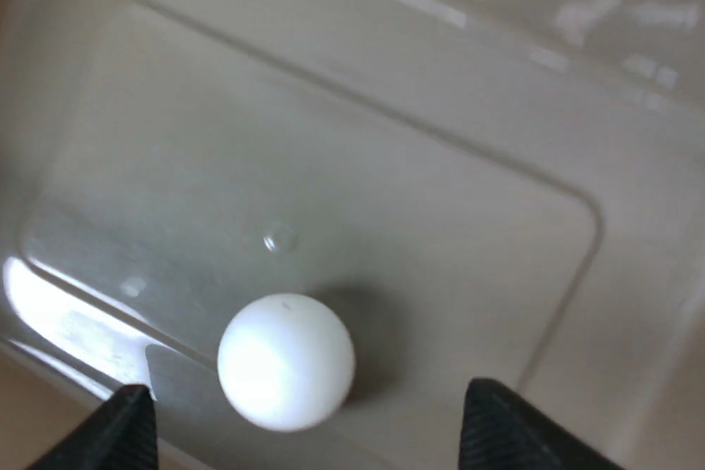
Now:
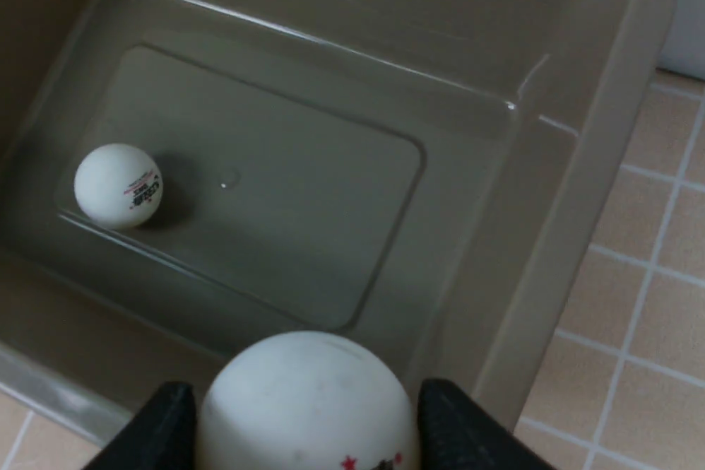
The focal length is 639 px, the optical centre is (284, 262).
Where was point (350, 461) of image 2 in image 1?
moved
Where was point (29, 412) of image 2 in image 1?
out of view
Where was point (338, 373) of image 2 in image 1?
moved
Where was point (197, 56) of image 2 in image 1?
[230, 23]
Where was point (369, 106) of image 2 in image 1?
[515, 130]
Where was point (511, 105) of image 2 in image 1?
out of view
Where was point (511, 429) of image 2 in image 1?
on the gripper
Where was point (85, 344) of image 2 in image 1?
out of view
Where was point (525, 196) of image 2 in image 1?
out of view
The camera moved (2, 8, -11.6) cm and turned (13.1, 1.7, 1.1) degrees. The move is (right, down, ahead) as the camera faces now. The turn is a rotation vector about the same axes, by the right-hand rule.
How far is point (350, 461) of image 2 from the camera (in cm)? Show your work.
In image 1: it moved, so can't triangulate
Depth by eye ≈ 9.7 cm
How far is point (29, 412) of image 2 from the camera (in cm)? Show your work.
In image 1: out of view, so can't triangulate
Depth by eye ≈ 31.1 cm
